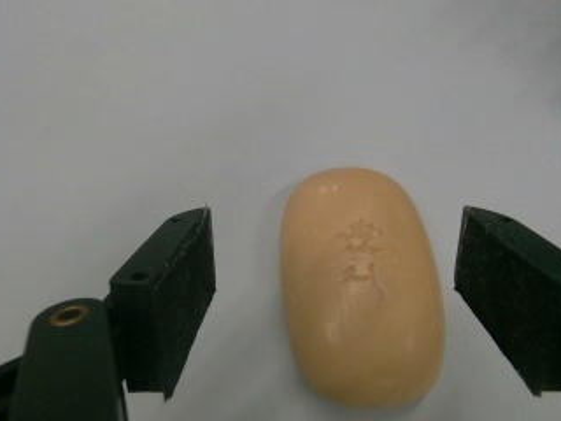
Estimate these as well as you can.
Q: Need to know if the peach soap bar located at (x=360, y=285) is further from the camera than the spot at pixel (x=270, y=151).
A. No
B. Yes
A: A. No
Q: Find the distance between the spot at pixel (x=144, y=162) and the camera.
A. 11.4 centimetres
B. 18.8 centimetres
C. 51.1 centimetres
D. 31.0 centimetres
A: B. 18.8 centimetres
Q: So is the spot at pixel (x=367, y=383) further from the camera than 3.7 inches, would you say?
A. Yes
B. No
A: A. Yes
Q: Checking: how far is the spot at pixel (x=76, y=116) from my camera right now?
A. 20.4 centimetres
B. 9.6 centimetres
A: A. 20.4 centimetres
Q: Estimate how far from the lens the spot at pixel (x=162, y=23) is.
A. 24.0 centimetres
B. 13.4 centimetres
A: A. 24.0 centimetres
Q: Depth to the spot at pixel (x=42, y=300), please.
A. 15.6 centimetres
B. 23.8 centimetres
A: A. 15.6 centimetres
